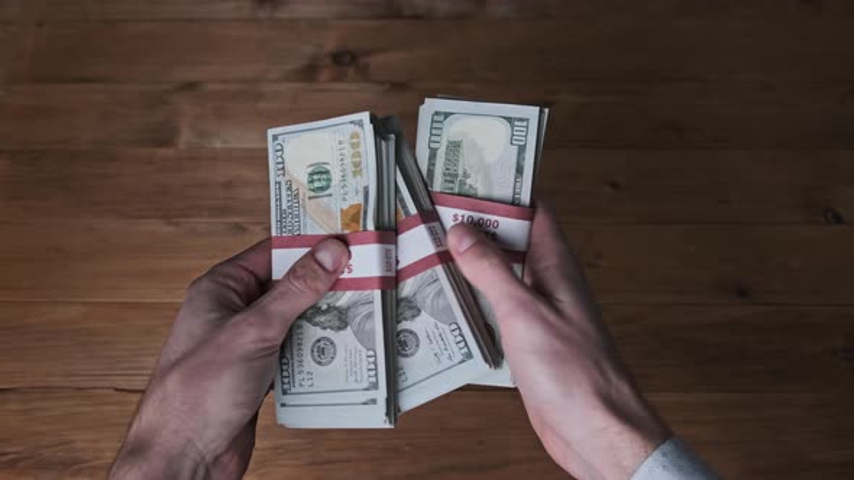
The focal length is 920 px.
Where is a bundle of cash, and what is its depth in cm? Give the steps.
Pixel: (381, 318)
Endpoints: (335, 119), (392, 425)
Size in the image = √((392 − 335)² + (425 − 119)²) = 311 px
Real size ≈ 15.9 cm
Distance = focal length × real size / size in the image = 920 × 15.9 / 311 = 47.0 cm
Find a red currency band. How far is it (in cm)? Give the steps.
Pixel: (342, 236)
Endpoints: (272, 242), (395, 237)
Size in the image = √((395 − 272)² + (242 − 237)²) = 123 px
Real size ≈ 6.3 cm
Distance = focal length × real size / size in the image = 920 × 6.3 / 123 = 47.1 cm
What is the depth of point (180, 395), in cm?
41.6
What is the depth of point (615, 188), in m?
0.596
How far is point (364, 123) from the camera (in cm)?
47.1
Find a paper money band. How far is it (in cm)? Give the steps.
Pixel: (361, 262)
Endpoints: (272, 250), (394, 263)
Size in the image = √((394 − 272)² + (263 − 250)²) = 123 px
Real size ≈ 6.1 cm
Distance = focal length × real size / size in the image = 920 × 6.1 / 123 = 45.6 cm
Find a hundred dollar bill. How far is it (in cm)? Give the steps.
Pixel: (340, 318)
Endpoints: (323, 122), (337, 425)
Size in the image = √((337 − 323)² + (425 − 122)²) = 303 px
Real size ≈ 15.5 cm
Distance = focal length × real size / size in the image = 920 × 15.5 / 303 = 47.1 cm
